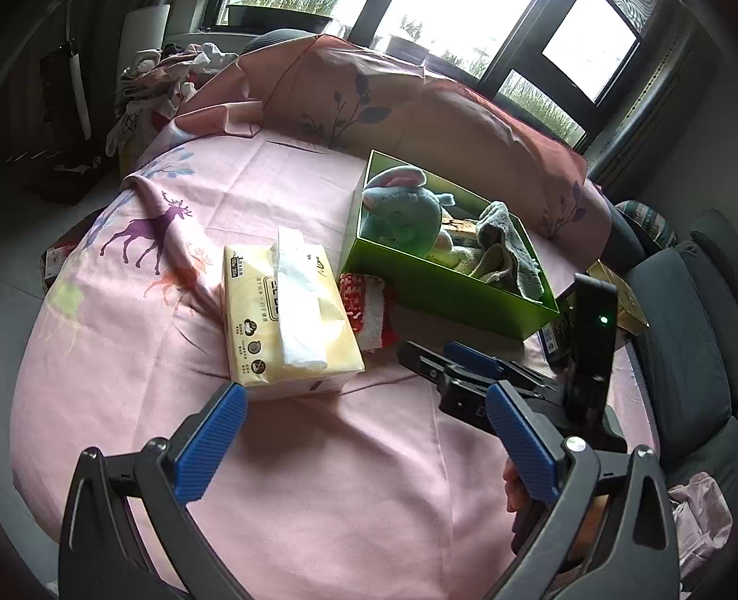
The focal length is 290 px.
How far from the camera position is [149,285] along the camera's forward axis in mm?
205

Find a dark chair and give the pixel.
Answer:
(687, 333)

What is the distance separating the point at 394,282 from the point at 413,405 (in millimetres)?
120

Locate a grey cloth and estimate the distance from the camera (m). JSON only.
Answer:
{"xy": [509, 248], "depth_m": 0.280}

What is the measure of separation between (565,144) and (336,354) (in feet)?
5.68

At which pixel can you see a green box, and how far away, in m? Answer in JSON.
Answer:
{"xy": [444, 290], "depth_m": 0.288}

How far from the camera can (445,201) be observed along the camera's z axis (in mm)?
284

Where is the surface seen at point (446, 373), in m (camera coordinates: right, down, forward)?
(0.048, 0.046, 0.171)

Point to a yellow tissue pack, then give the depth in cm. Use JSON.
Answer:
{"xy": [289, 314], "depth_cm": 18.4}

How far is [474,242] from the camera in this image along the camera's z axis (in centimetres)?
33.8

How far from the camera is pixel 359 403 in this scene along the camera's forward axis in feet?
0.76

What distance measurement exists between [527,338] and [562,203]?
0.48 metres

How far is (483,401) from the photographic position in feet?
0.46

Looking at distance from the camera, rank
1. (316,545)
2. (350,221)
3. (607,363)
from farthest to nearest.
1. (350,221)
2. (316,545)
3. (607,363)

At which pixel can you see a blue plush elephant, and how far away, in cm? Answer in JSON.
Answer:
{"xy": [402, 211], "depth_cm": 26.9}

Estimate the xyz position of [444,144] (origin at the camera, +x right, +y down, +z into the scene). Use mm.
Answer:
(158, -328, 529)

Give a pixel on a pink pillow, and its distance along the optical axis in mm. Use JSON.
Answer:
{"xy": [392, 98], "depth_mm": 467}

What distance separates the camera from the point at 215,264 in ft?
0.80

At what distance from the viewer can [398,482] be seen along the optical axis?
19.5cm

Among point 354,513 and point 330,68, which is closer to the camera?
point 354,513

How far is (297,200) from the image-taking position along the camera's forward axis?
348 millimetres

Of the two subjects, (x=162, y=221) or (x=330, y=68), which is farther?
(x=330, y=68)

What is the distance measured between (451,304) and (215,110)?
1.546 ft
